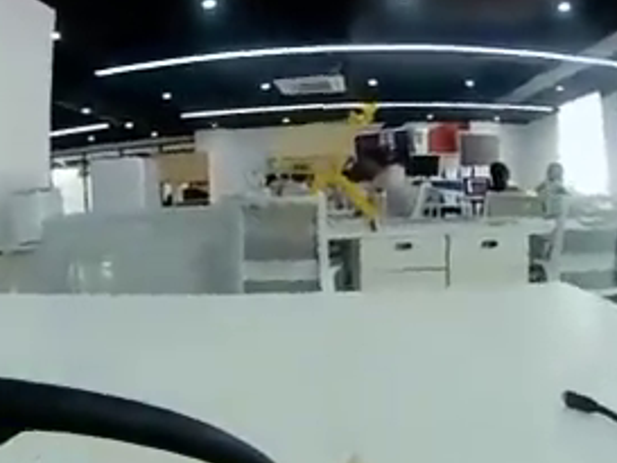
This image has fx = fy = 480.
depth reading for the white desk located at column 468, row 373 ... 0.42 m
point-to-point distance the point at column 527, row 166–the point at column 545, row 73 ... 1.21 m
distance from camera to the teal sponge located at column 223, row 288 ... No teal sponge visible
the point at column 387, row 184 range from camera ... 3.83 m
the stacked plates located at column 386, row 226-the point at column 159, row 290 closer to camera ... Can't see any stacked plates
